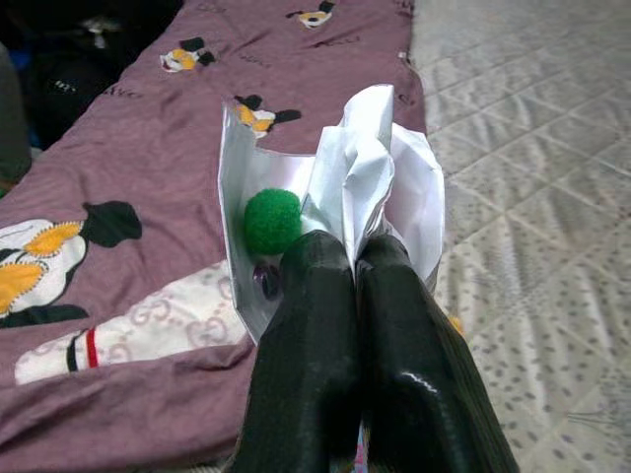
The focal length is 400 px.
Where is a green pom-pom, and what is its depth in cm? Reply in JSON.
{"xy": [272, 212], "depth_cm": 10.2}
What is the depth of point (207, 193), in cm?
57.2
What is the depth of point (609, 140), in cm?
63.6
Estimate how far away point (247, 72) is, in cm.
84.5
